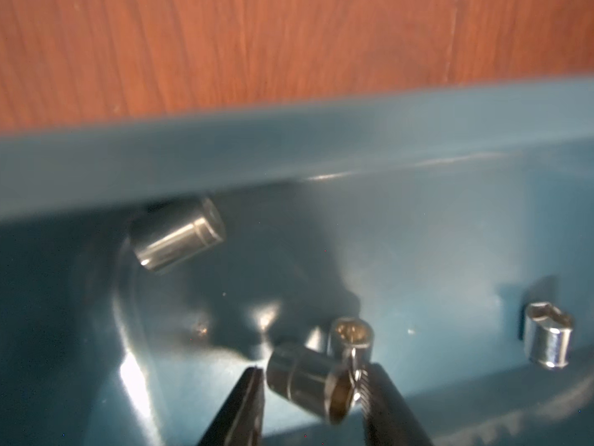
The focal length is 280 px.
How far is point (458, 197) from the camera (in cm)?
10.3
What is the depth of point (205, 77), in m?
0.077
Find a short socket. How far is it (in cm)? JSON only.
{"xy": [311, 379], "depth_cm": 8.8}
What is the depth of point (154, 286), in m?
0.090
